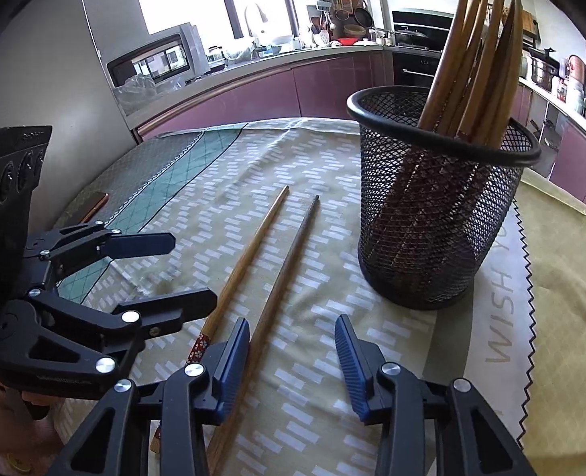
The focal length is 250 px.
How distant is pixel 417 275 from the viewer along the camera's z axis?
0.355 feet

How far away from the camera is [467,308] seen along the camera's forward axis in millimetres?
113

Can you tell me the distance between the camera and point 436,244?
9.0cm

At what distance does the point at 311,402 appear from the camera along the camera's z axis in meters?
0.10

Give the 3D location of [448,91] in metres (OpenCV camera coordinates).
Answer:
(0.081, -0.080, 0.094)

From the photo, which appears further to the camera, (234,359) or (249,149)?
(249,149)

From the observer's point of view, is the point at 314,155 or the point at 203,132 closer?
the point at 314,155

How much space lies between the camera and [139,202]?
0.27 meters

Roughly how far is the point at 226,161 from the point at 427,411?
303 millimetres

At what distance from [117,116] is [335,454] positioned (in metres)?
0.64

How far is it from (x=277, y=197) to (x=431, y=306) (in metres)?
0.15

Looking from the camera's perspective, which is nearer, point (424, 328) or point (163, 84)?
point (424, 328)

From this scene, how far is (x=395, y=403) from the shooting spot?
5.6 cm

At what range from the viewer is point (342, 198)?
19.9 centimetres

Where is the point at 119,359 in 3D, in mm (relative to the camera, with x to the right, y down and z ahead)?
(-66, 44, 68)

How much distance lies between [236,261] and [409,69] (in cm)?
228.1

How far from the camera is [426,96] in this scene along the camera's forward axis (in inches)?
4.35

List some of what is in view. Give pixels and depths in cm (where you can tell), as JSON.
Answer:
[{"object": "black mesh holder", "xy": [434, 210]}, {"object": "phone", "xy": [95, 204], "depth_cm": 29.8}]
